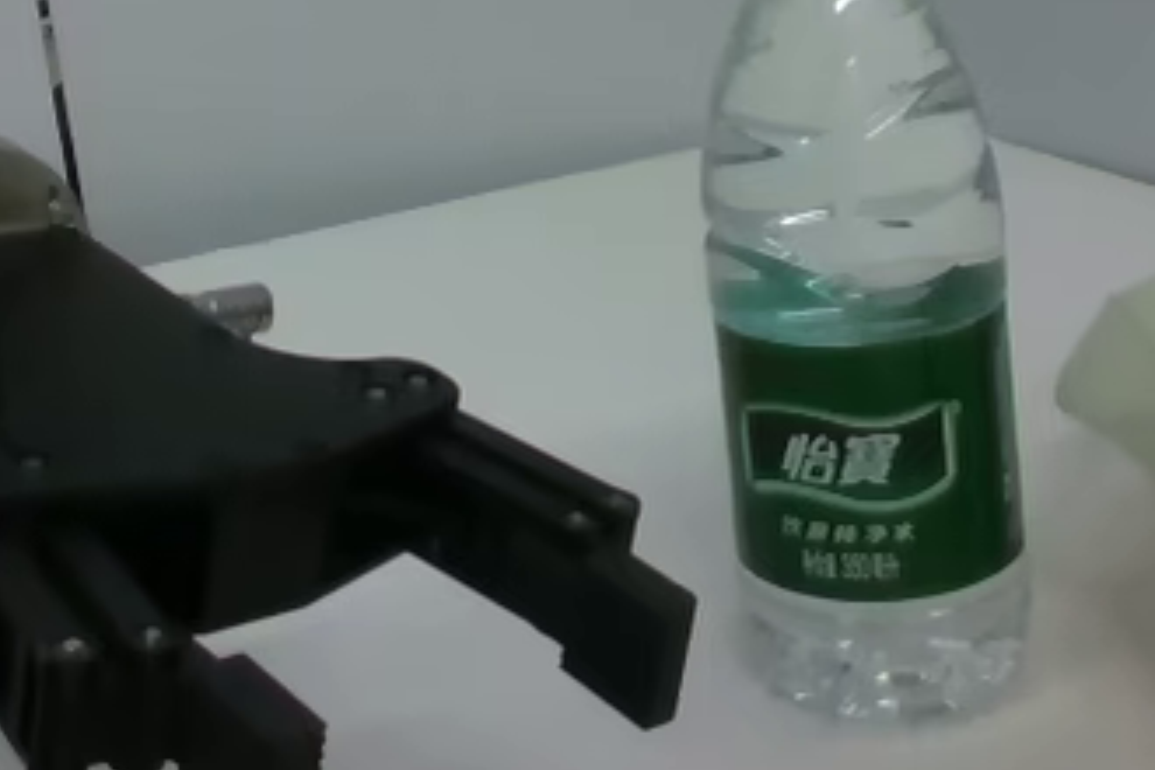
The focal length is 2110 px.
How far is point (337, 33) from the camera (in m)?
0.870
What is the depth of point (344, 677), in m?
0.474
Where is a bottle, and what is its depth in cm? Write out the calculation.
Location: (852, 166)
Endpoints: (713, 286), (1003, 265)
Apparent span = sqrt((1003 - 713)^2 + (286 - 265)^2) = 291 px
Actual span ≈ 5.7 cm
Depth = focal length * actual span / apparent span = 2110 * 5.7 / 291 = 41.3 cm
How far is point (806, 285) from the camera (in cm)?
40.9
